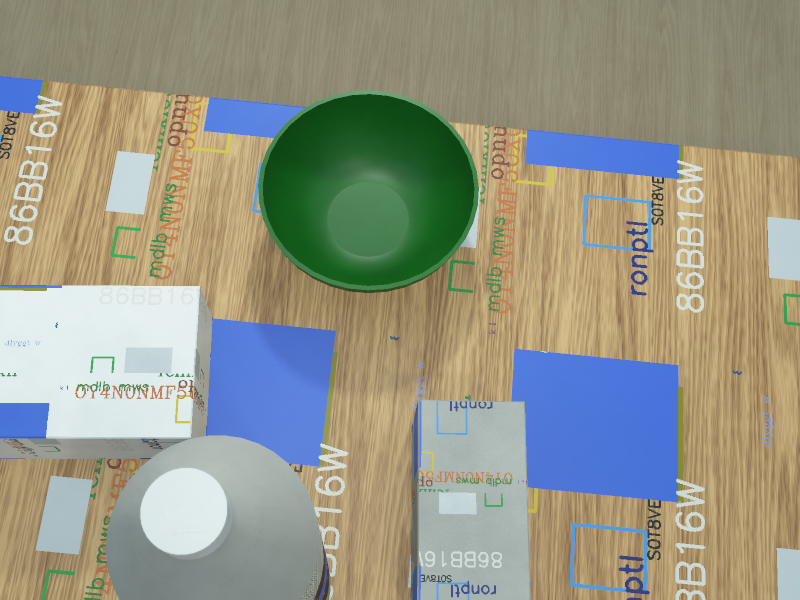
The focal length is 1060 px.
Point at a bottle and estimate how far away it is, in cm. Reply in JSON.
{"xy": [216, 527], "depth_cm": 36.7}
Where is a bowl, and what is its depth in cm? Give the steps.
Location: (368, 191)
Endpoints: (294, 116), (442, 264)
Span in pixels = √((442 − 294)² + (264 − 116)²) = 209 px
Physical span ≈ 14.1 cm
Distance = focal length × physical span ÷ span in pixels = 1060 × 14.1 ÷ 209 = 71.5 cm
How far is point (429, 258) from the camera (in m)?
0.716
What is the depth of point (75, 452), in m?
0.663
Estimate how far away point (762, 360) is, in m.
0.724
